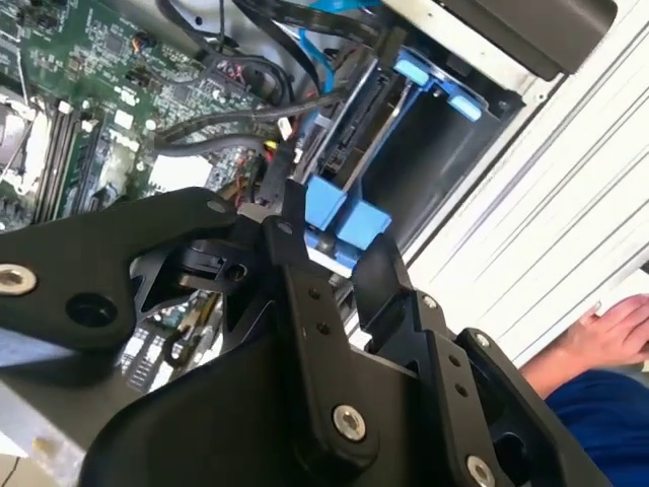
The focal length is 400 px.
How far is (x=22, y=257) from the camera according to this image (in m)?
0.07

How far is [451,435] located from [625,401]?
813mm

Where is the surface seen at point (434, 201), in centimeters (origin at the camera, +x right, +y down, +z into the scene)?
(6.3, -2.2, 22.5)

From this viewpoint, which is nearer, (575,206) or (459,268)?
(575,206)

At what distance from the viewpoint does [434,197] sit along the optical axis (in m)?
0.23

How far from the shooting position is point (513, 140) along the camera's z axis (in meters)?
0.19

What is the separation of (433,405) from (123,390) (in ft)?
0.19

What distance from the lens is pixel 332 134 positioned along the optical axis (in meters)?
0.21

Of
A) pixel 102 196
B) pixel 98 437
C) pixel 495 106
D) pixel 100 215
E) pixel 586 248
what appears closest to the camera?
pixel 98 437

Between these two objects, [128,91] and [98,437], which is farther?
[128,91]

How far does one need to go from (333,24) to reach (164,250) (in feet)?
0.37

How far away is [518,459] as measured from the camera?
0.09 m

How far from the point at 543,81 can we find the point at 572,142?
0.21 metres

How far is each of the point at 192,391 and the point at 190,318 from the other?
0.39m

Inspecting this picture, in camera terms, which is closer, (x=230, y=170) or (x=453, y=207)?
(x=453, y=207)

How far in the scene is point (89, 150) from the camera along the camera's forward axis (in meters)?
0.35

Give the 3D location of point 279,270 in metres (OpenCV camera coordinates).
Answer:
(-0.011, 0.007, 0.097)

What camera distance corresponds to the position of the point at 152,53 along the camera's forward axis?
1.024 feet

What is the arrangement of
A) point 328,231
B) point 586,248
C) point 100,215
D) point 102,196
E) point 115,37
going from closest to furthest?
point 100,215 → point 328,231 → point 115,37 → point 102,196 → point 586,248

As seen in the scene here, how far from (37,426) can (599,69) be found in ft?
1.32

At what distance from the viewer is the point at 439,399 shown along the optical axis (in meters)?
0.08

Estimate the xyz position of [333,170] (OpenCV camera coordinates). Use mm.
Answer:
(5, -38, 216)

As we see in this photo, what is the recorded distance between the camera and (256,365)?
7.6 cm
